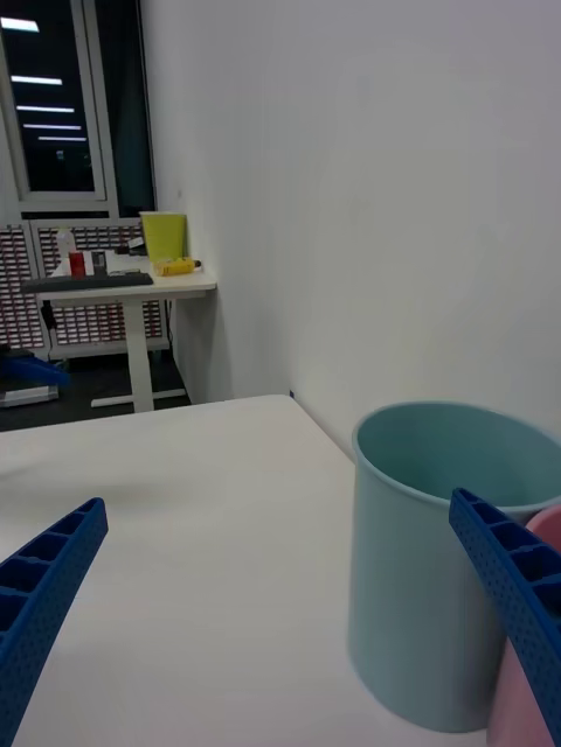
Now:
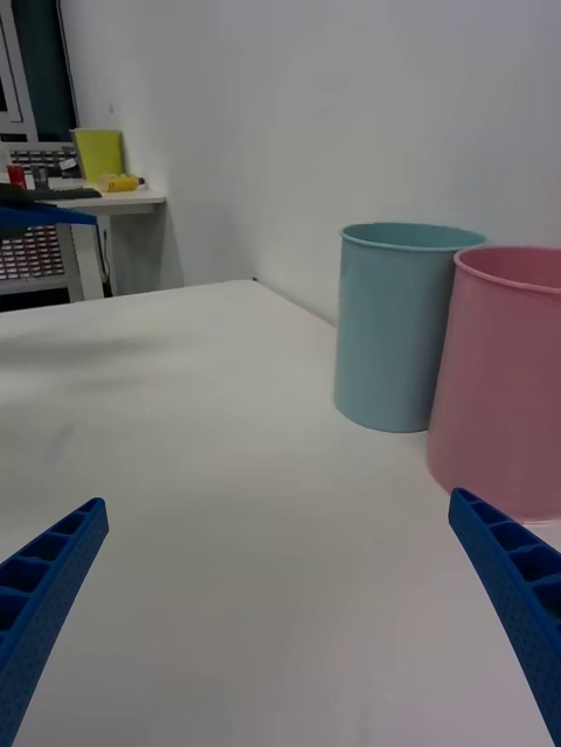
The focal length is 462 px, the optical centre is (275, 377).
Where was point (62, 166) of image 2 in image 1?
[130, 244]
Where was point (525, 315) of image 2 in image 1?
out of view
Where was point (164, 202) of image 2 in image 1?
[215, 288]
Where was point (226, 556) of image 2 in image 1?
out of view
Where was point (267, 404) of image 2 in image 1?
[255, 631]
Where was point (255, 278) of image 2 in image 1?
[292, 393]
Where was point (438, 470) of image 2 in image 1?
out of view
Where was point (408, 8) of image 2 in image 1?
[466, 126]
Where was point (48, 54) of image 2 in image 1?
[135, 141]
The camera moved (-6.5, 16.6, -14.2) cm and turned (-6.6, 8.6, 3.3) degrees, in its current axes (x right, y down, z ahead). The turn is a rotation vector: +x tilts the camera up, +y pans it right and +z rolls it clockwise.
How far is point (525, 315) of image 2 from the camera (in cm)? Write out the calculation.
Match in image 1: out of view, so can't triangulate
Depth ≈ 35.0 cm
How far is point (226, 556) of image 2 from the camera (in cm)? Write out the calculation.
Match in image 1: out of view, so can't triangulate
Depth ≈ 39.0 cm
